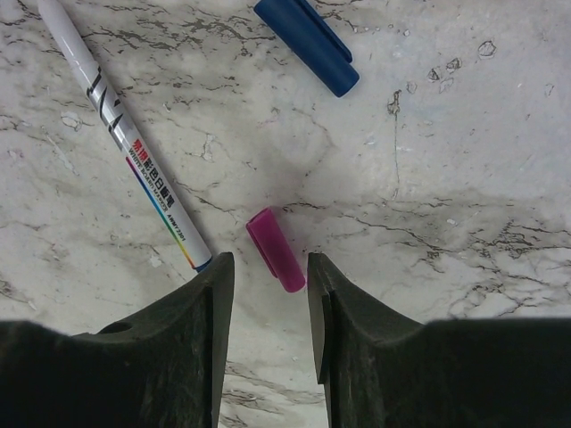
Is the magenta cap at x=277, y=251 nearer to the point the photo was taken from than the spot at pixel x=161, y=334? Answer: No.
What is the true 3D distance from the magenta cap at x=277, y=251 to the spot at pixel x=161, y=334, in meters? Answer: It's about 0.096 meters.
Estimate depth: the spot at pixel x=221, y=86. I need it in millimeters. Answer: 135 millimeters, roughly.
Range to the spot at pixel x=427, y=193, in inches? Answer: Somewhere near 5.9 inches.
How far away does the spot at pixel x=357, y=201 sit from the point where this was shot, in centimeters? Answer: The spot at pixel x=357, y=201 sits about 15.2 centimeters away.
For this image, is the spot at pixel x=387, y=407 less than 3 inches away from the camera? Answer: Yes.
